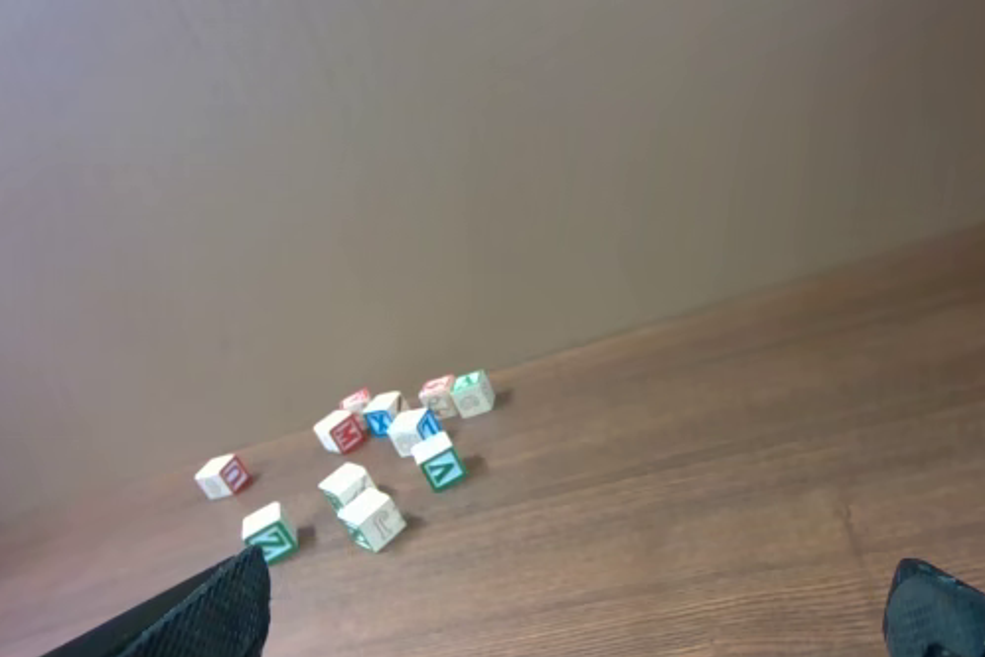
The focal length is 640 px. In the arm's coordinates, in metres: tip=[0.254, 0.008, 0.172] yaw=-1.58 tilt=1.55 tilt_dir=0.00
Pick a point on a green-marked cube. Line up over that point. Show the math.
Green-marked cube: at (437, 456)
Spot straight below the gripper: below the picture
Error right in the picture ≈ -0.178 m
Error up in the picture ≈ 0.344 m
Picture right, in the arm's axes = (cos(yaw), sin(yaw)) = (cos(-1.58), sin(-1.58)) = (-0.009, -1.000)
Picture up, in the arm's axes = (-sin(yaw), cos(yaw)) = (1.000, -0.009)
Move = error right × picture right + error up × picture up = -0.178 × (-0.009, -1.000) + 0.344 × (1.000, -0.009) = (0.346, 0.175) m
New position = tip + move = (0.254, 0.008) + (0.346, 0.175) = (0.600, 0.183) m
Distance to move = √(0.346² + 0.175²) = 0.388 m
Lined up before the move (within 0.02 m)? 0.388 ≥ 0.02, so no
